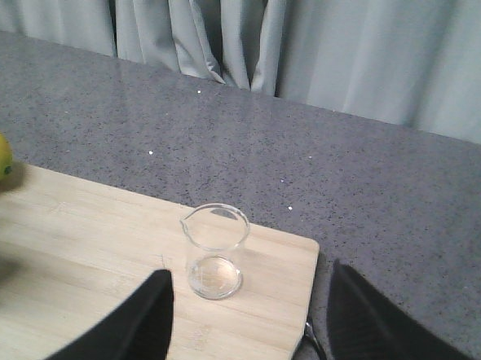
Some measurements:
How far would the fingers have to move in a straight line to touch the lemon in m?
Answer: 0.343
